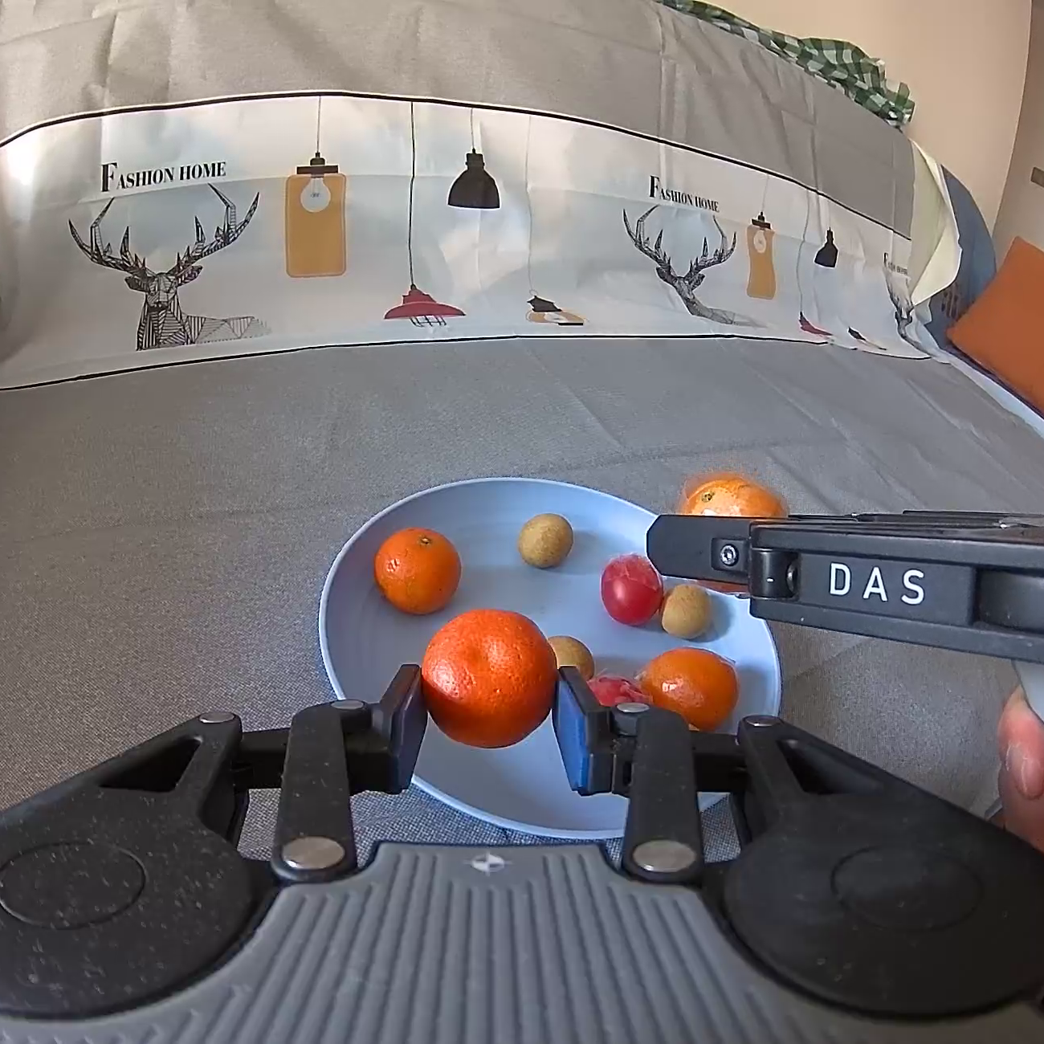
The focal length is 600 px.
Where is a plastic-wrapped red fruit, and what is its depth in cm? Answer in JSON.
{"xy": [631, 589], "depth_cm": 27.0}
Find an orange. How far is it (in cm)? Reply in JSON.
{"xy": [489, 668], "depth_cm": 12.6}
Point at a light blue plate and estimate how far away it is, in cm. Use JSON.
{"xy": [515, 788], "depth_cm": 20.6}
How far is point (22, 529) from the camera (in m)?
0.263
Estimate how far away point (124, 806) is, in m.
0.061
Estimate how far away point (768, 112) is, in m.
0.649
